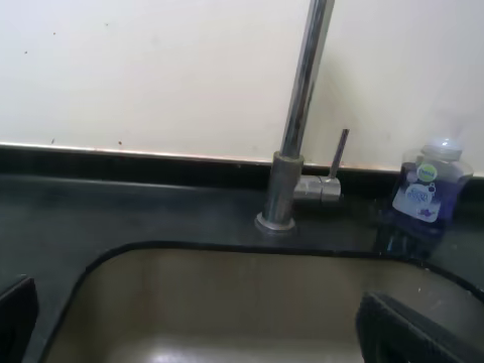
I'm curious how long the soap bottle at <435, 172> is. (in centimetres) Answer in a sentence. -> It measures roughly 13.0cm.
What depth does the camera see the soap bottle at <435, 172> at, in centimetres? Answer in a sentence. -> It's 42.2cm away.
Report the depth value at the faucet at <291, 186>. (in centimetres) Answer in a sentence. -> I'd say 39.8cm.
